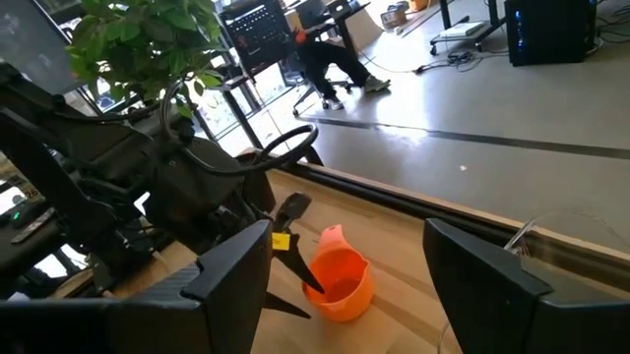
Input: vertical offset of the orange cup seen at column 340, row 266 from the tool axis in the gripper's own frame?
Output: 7.6 in down
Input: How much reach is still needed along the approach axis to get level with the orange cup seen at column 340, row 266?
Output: About 9.5 in
